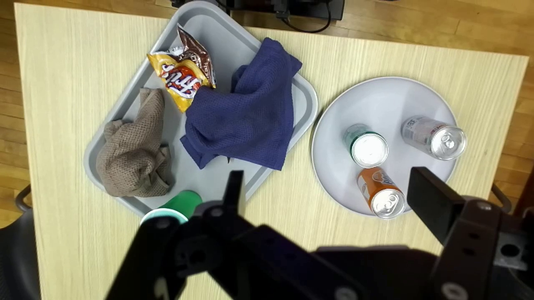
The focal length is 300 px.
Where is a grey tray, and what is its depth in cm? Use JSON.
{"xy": [200, 21], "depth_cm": 53.5}
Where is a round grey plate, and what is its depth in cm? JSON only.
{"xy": [333, 166], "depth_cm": 58.2}
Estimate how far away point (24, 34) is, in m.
0.557
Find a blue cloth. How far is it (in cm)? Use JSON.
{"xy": [246, 117], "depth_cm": 50.6}
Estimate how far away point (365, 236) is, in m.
0.617
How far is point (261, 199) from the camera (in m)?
0.610
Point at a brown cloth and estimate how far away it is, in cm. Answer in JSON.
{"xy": [134, 158], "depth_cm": 52.5}
